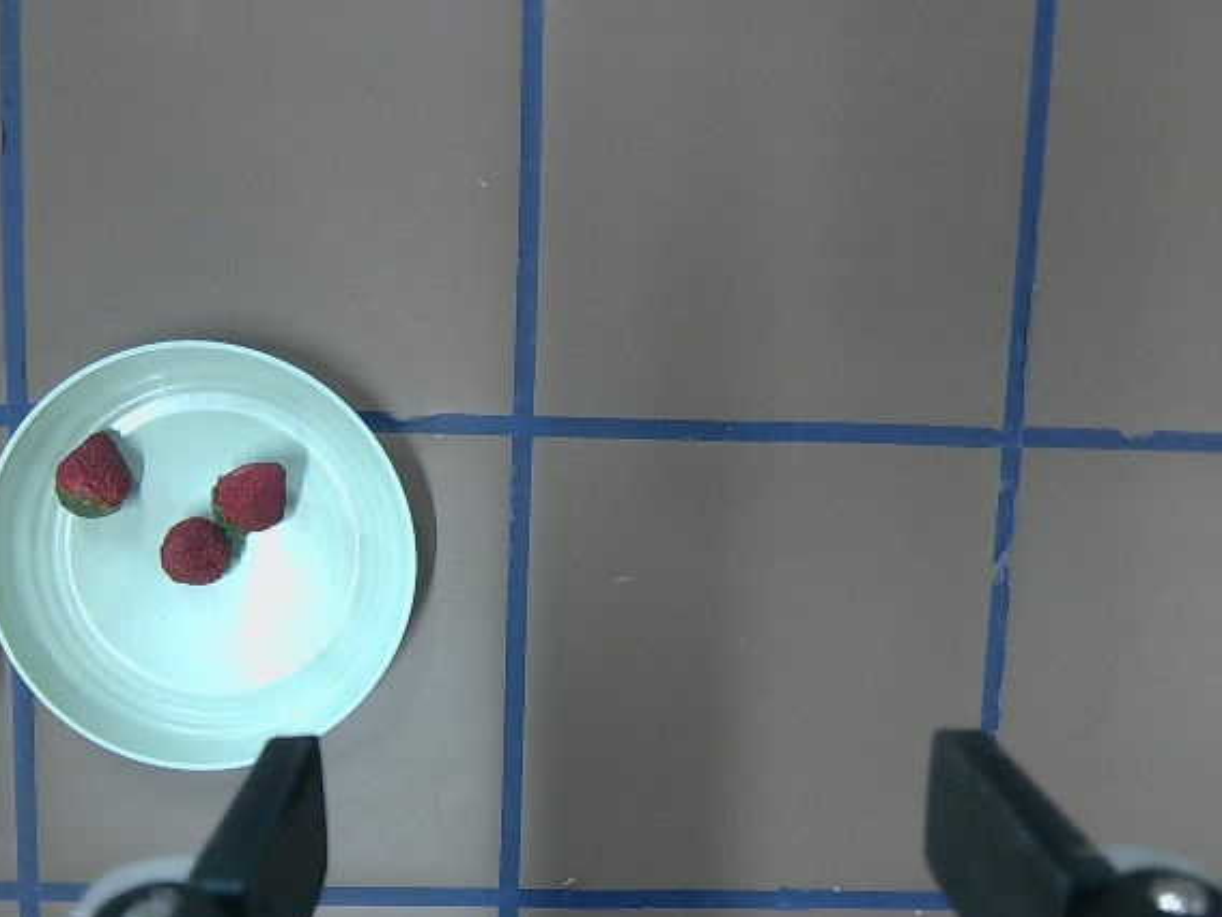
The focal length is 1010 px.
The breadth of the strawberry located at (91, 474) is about 3.2 centimeters.
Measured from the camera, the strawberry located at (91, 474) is 45.2 centimeters away.
